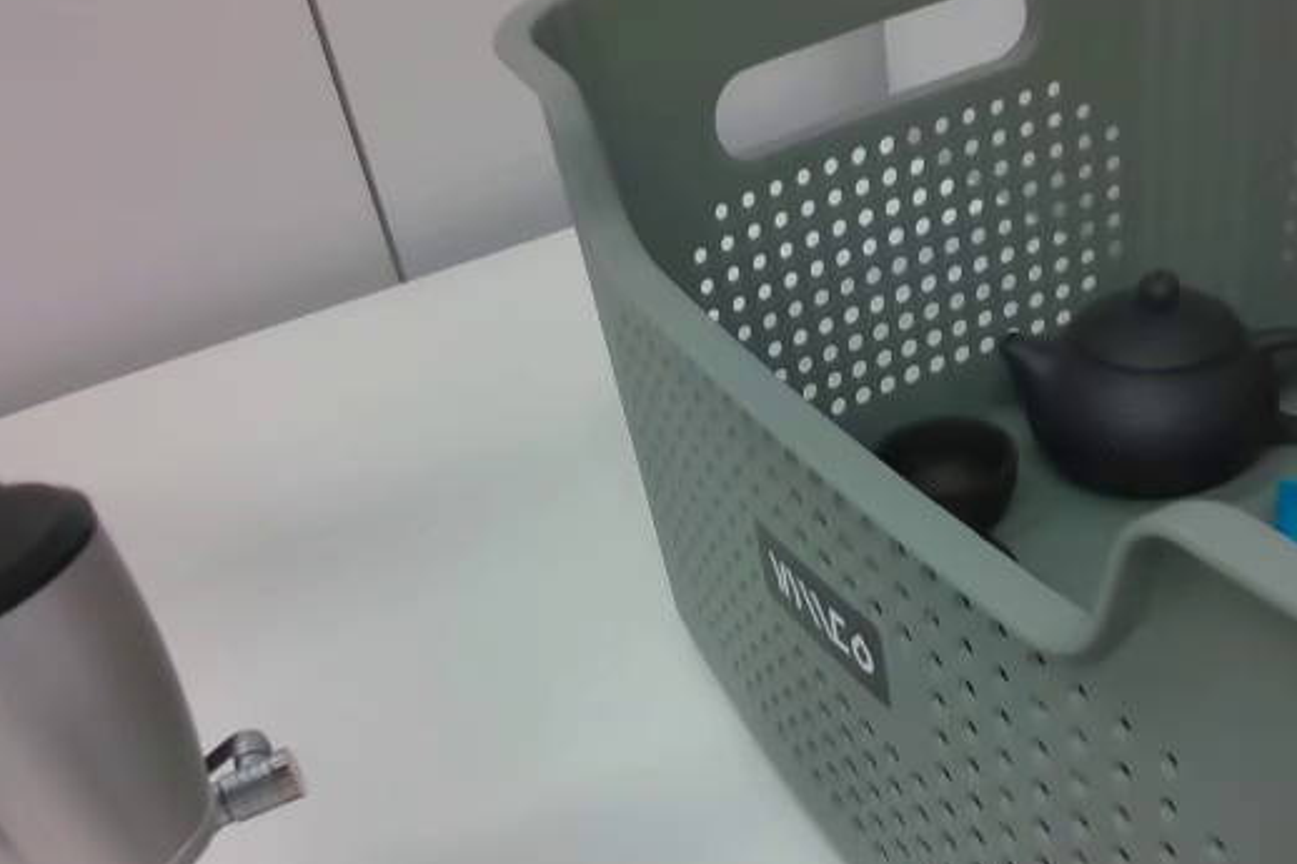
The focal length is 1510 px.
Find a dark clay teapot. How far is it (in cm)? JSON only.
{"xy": [1178, 384], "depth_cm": 48.6}
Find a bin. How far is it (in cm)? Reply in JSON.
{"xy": [764, 459], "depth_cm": 32.6}
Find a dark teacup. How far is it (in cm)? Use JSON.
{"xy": [952, 469], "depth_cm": 51.3}
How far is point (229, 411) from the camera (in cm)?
66.1
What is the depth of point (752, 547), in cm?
36.0
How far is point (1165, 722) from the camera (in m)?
0.227
